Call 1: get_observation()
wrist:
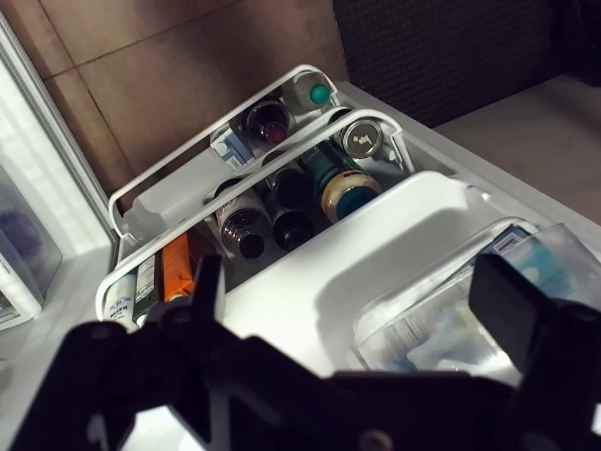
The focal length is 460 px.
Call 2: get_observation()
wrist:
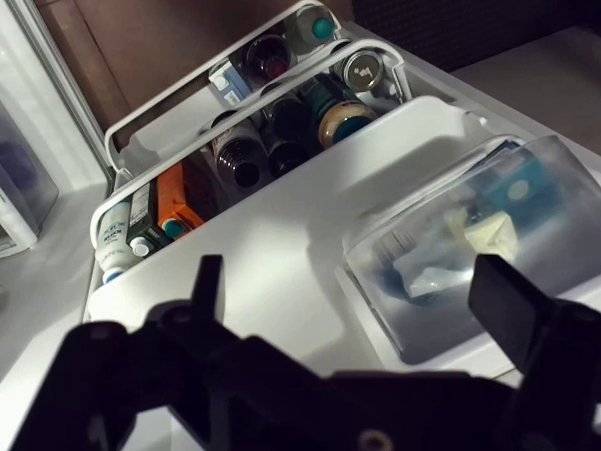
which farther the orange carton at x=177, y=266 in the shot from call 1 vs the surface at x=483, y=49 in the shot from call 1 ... The surface at x=483, y=49 in the shot from call 1
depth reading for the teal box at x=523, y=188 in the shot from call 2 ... 17.3 inches
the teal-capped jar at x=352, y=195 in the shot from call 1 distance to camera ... 28.3 inches
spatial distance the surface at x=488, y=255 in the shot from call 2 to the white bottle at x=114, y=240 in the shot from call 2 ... 27.2 inches
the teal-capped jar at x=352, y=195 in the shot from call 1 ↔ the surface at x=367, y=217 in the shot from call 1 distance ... 4.4 inches
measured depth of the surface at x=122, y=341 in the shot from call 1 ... 4.1 inches
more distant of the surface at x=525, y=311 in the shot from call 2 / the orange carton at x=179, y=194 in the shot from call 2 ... The orange carton at x=179, y=194 in the shot from call 2
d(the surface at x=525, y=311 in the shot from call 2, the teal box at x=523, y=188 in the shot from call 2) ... 13.4 inches
